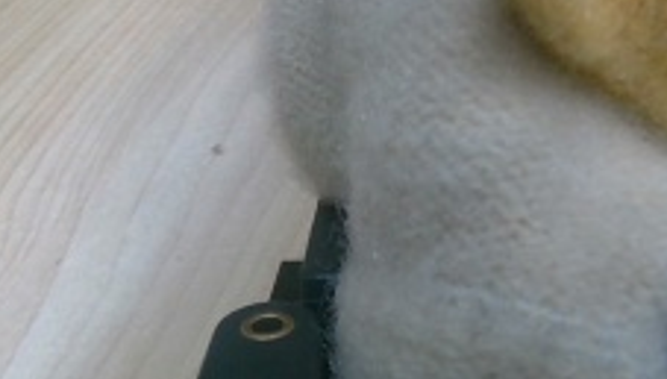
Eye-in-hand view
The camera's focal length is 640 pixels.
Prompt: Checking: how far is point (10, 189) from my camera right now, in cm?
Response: 21.9 centimeters

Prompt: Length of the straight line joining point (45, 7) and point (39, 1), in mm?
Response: 3 millimeters

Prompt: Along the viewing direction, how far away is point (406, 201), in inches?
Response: 2.4 inches

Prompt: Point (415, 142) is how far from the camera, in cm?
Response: 6.1 centimeters

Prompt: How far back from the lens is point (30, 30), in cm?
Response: 24.6 centimeters

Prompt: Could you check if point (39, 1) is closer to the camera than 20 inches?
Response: yes

